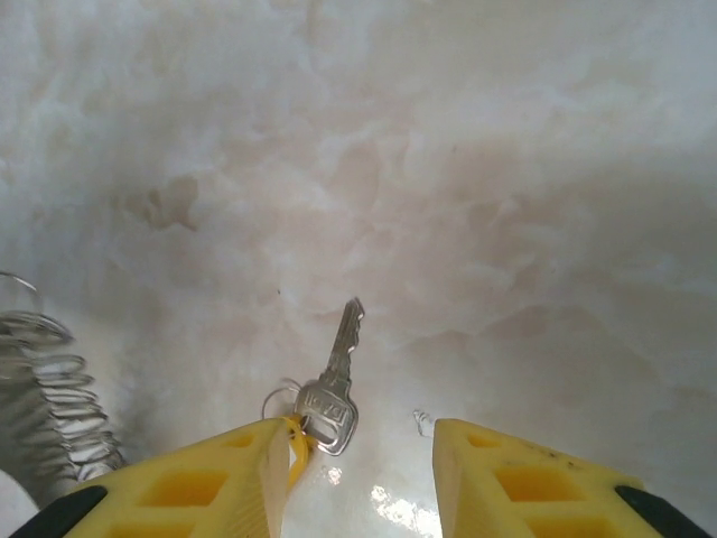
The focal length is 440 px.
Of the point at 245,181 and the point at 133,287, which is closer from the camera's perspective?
the point at 245,181

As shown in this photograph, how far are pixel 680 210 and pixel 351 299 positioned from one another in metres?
0.098

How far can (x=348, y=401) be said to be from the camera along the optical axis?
152 mm

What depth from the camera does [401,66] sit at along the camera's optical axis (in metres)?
0.154

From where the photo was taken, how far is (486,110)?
0.448ft

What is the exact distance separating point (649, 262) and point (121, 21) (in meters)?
0.301

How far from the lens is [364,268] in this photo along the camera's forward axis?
0.505 ft

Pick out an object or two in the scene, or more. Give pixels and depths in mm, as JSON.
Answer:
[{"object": "tiny silvery yellow-tipped key", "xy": [335, 391], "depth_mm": 155}]

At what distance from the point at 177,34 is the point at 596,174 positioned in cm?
21.7

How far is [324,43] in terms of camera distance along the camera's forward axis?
0.174 meters

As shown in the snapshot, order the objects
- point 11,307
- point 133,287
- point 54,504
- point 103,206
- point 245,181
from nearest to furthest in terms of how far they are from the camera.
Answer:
1. point 54,504
2. point 245,181
3. point 133,287
4. point 103,206
5. point 11,307

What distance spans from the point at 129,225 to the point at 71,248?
61 mm

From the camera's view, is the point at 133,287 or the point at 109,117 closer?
the point at 133,287

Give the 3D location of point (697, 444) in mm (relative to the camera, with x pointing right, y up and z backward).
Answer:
(79, -40, -102)

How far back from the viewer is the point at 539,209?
0.125m

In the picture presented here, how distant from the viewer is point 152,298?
21.6 centimetres

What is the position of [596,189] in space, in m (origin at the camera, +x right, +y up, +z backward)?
(0.064, 0.023, -0.118)

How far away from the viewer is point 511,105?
13.3 centimetres
